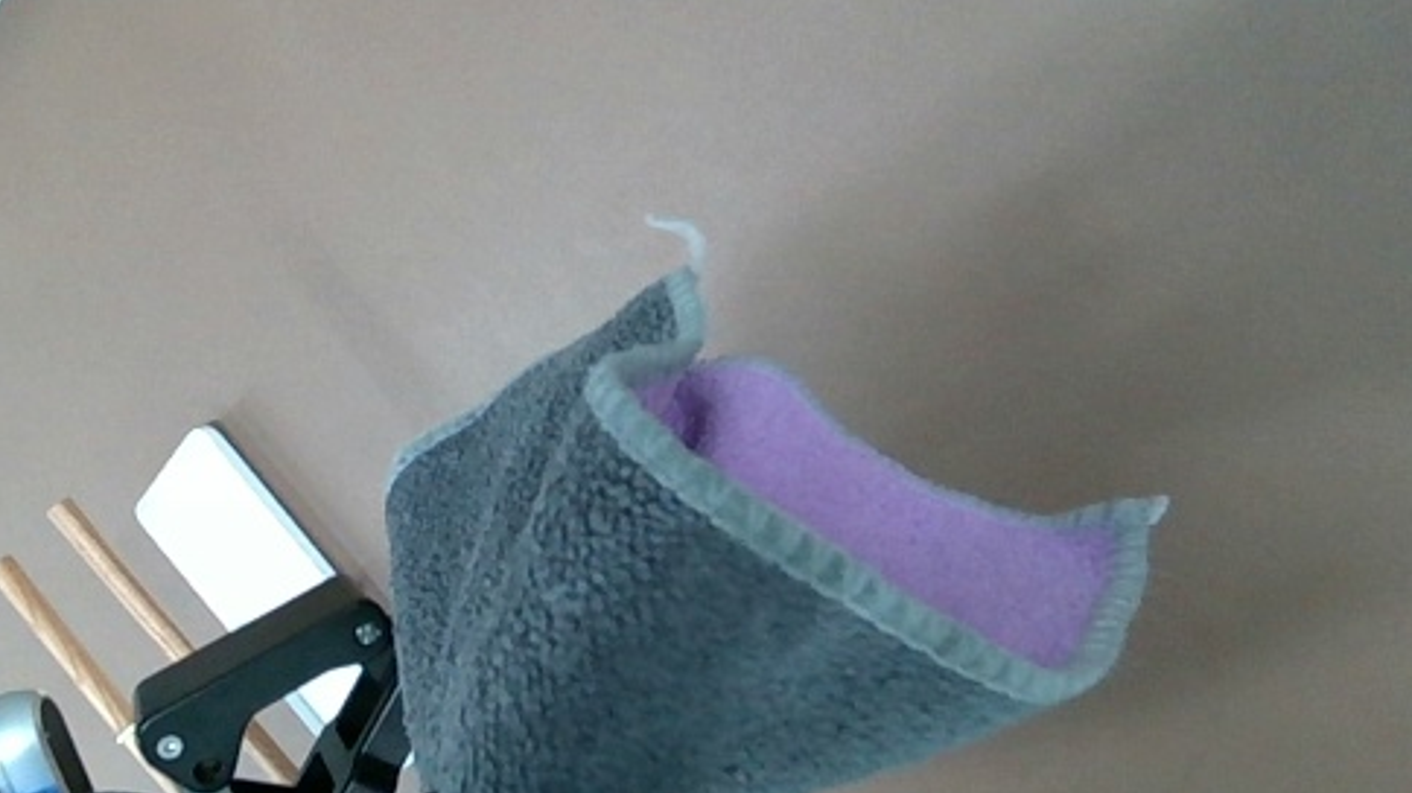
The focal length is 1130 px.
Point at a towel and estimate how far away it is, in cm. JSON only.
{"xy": [687, 610], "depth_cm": 11.5}
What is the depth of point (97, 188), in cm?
65.2
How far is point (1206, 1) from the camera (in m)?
0.377
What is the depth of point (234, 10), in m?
0.563
